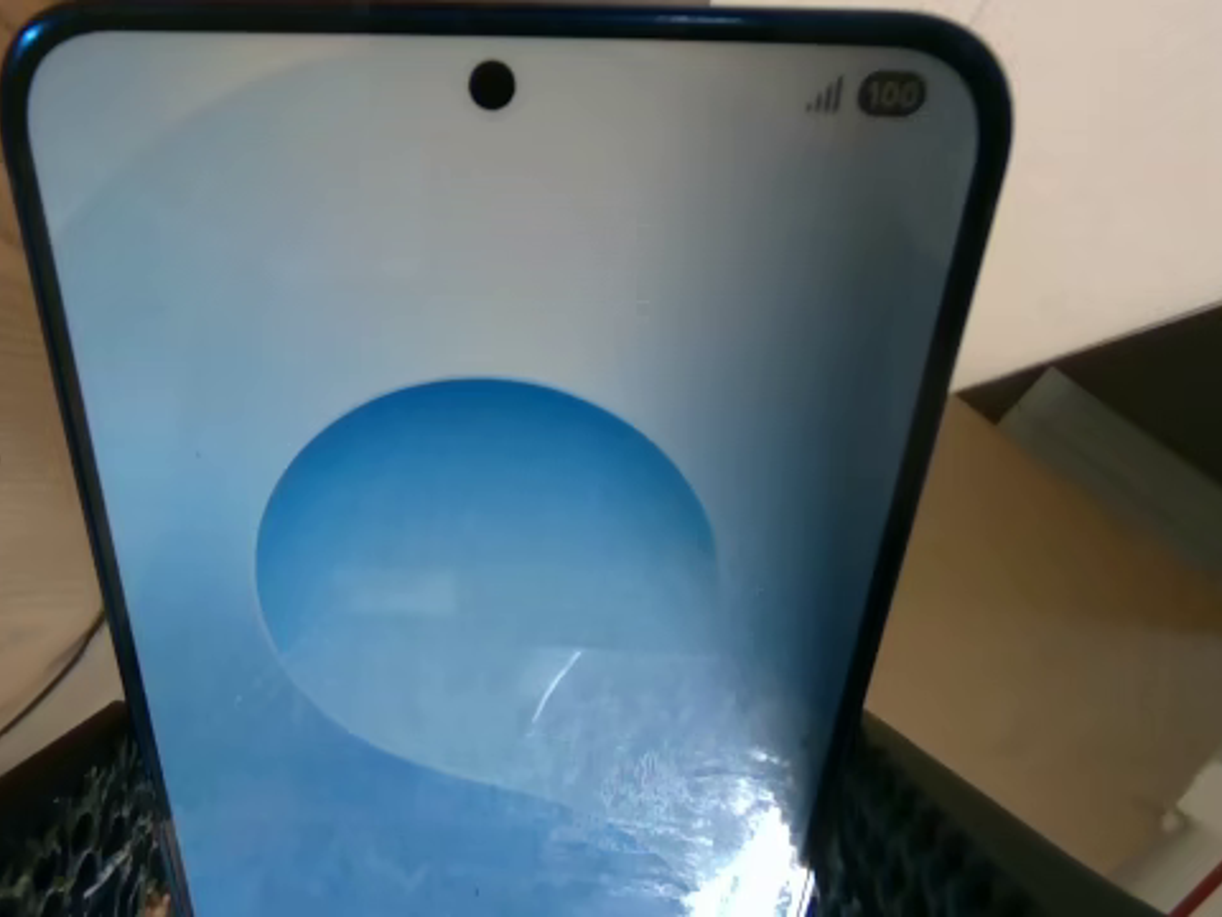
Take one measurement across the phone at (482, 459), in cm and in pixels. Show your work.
Physical span ≈ 7.5 cm
Opposite edges: (75, 459), (925, 459)
Span in the image = 925 − 75 = 850 px
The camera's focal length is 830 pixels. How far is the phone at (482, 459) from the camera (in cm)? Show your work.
Depth = focal length × physical span ÷ span in the image = 830 × 7.5 ÷ 850 = 7.3 cm
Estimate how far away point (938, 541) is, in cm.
86.5
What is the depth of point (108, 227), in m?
0.067
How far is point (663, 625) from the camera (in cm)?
7.9
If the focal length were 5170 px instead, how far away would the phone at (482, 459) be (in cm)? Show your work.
Depth = focal length × physical span ÷ span in the image = 5170 × 7.5 ÷ 850 = 45.6 cm
